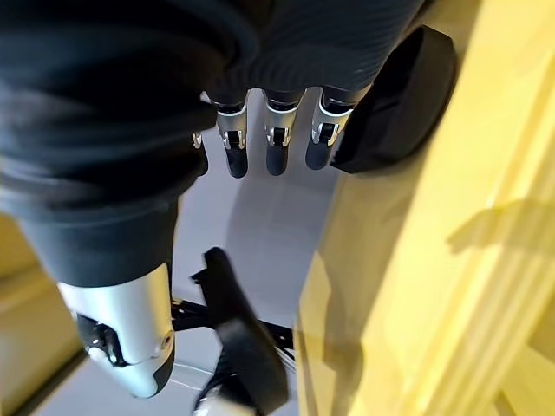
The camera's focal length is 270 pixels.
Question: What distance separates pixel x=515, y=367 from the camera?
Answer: Approximately 16.0cm.

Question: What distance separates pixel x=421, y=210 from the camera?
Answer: Approximately 20.9cm.

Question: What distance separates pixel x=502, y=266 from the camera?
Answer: Approximately 13.1cm.

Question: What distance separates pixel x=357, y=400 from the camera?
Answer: Approximately 22.7cm.

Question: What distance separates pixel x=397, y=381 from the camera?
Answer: Approximately 18.4cm.

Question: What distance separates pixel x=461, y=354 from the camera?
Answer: Approximately 14.4cm.

